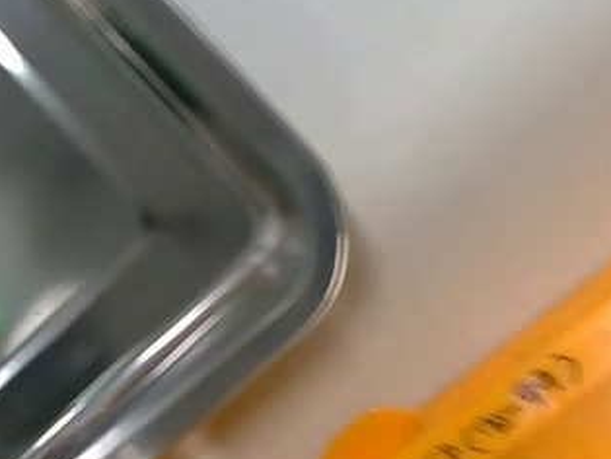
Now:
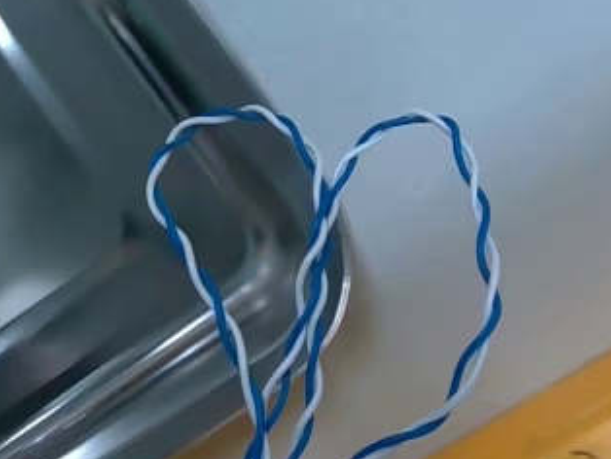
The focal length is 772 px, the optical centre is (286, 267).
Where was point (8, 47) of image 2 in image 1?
[20, 72]
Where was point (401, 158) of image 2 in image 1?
[380, 125]
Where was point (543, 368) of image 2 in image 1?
[531, 298]
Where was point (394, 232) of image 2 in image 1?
[381, 192]
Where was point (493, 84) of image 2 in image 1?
[454, 48]
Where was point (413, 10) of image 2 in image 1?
out of view
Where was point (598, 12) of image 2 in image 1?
out of view
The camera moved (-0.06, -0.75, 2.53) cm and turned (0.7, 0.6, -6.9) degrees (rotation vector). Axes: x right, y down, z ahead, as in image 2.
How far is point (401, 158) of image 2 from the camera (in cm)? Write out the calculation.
In image 1: (380, 125)
Lens distortion: small
Corrected for the turn = (380, 125) rotated by (-0.7, -0.6, 6.9) degrees = (387, 147)
Disparity in x = 387 - 401 = -14 px
Pixels from centre = 387 - 286 = 101 px
Depth = (focal length * move right - pixels from centre * move ahead) / disparity = (772 * (-0.06) - 101 * 2.53) / (-14) = (-46.32 - 255.53) / (-14) = -301.85 / (-14) = 21.6 cm
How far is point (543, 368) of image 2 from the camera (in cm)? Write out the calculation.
In image 1: (531, 298)
Lens distortion: small
Corrected for the turn = (531, 298) rotated by (-0.7, -0.6, 6.9) degrees = (516, 336)
Disparity in y = 336 - 368 = -32 px
Pixels from centre = 336 - 267 = 69 px
Depth = (focal length * move down - pixels from centre * move ahead) / disparity = (772 * (-0.75) - 69 * 2.53) / (-32) = (-579 - 174.57) / (-32) = -753.57 / (-32) = 23.5 cm
